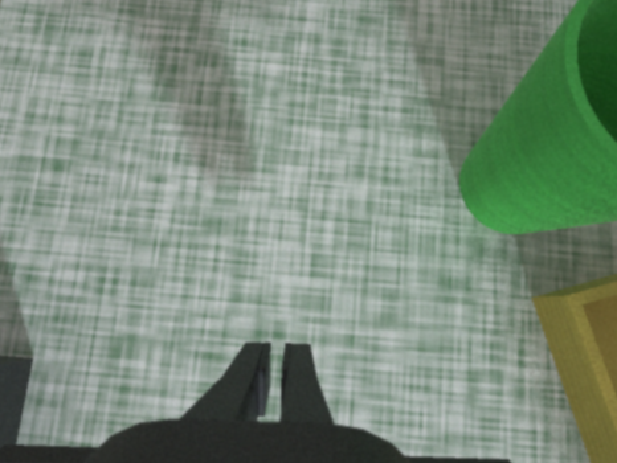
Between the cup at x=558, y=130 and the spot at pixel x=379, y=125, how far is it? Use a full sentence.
The 3D distance between the spot at pixel x=379, y=125 and the cup at x=558, y=130 comes to 102 millimetres.
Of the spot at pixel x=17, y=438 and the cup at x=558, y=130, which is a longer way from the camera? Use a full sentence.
Between the spot at pixel x=17, y=438 and the cup at x=558, y=130, the more distant from the lens is the spot at pixel x=17, y=438.
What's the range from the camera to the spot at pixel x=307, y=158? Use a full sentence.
From the lens, the spot at pixel x=307, y=158 is about 202 millimetres away.
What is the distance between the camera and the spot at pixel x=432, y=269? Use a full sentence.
The estimated depth of the spot at pixel x=432, y=269 from the camera is 193 millimetres.
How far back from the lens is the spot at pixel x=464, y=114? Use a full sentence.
The z-distance from the camera to the spot at pixel x=464, y=114 is 207 millimetres.
